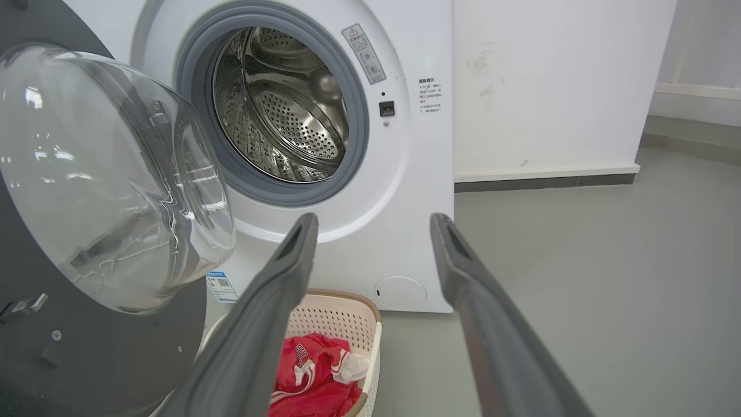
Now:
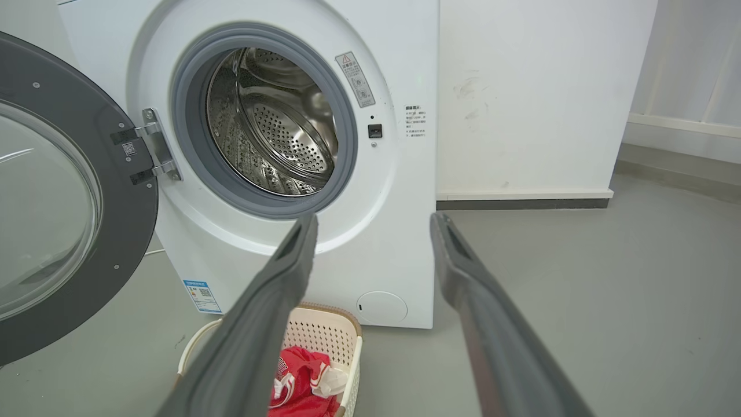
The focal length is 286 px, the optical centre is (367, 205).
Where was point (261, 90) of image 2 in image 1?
[267, 76]
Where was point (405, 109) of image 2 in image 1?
[418, 82]
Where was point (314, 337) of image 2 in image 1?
[333, 323]
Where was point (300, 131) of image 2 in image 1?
[309, 117]
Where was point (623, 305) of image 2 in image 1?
[653, 284]
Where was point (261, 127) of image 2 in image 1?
[270, 114]
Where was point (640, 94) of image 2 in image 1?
[667, 61]
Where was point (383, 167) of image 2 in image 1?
[397, 147]
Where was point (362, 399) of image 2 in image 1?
[384, 385]
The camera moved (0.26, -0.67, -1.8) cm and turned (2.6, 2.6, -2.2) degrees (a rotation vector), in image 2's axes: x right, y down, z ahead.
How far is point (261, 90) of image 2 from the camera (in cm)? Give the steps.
In image 1: (267, 76)
Lens distortion: small
Corrected for the turn = (267, 76) rotated by (-2.6, -2.6, 2.2) degrees = (259, 85)
Shift in y = 85 - 90 = -5 px, too small to triangulate
Depth by eye ≈ 84.0 cm
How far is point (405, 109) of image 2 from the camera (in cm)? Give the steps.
In image 1: (418, 82)
Lens distortion: small
Corrected for the turn = (418, 82) rotated by (-2.6, -2.6, 2.2) degrees = (408, 100)
Shift in y = 100 - 109 = -9 px, too small to triangulate
Depth by eye ≈ 41.9 cm
